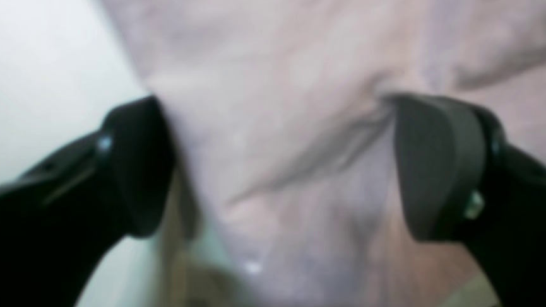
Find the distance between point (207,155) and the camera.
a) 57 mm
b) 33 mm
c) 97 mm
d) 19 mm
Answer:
c)
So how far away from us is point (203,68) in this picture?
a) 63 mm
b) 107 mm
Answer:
b)
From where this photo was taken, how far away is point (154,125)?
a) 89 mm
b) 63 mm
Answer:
a)
